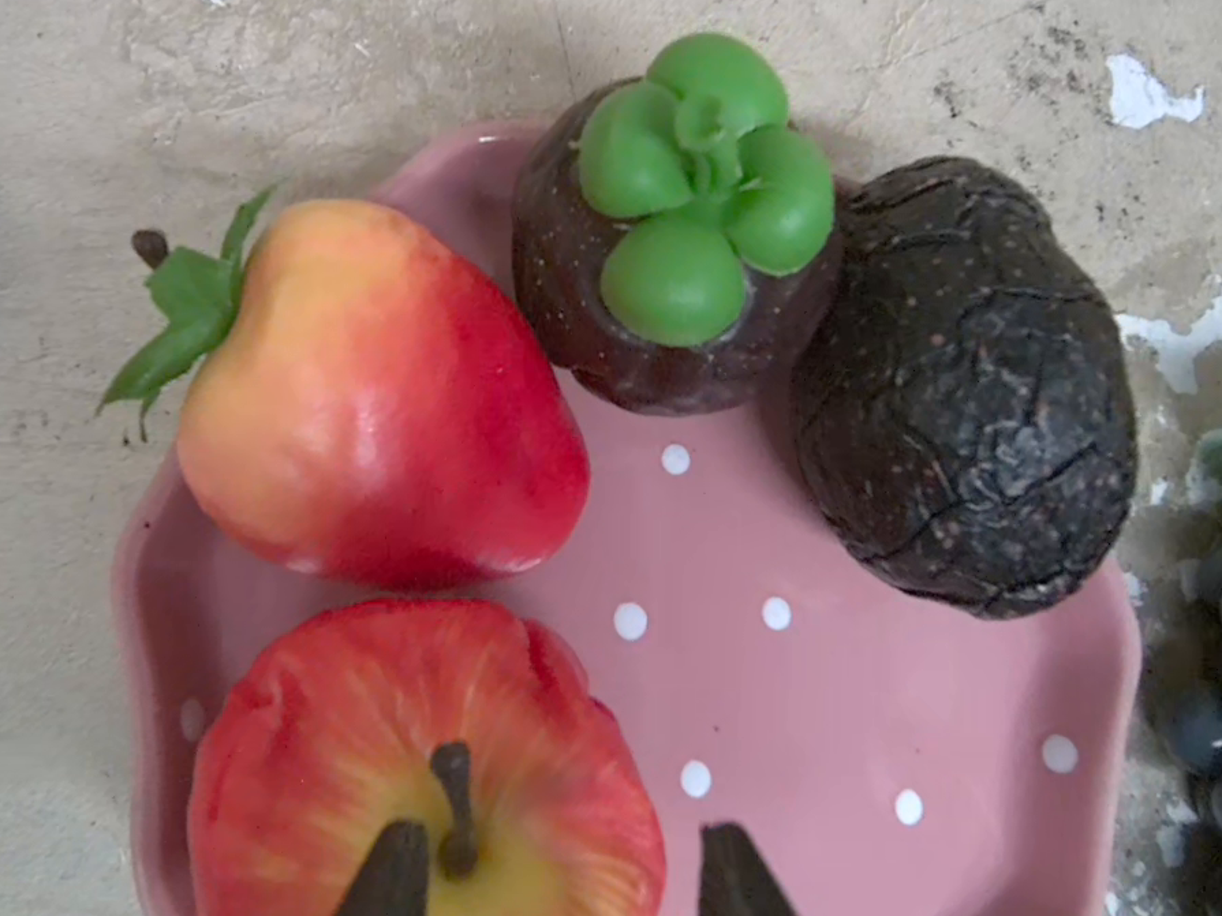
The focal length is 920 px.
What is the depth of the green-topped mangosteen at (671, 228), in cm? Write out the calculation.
Physical size ≈ 5.4 cm
Edge pixels: (586, 98), (766, 374)
Apparent size = √((766 - 586)² + (374 - 98)²) = 330 px
Distance = focal length × physical size / apparent size = 920 × 5.4 / 330 = 15.1 cm
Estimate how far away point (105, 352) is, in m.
0.191
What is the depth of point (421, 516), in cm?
14.2
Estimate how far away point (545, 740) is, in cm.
11.9
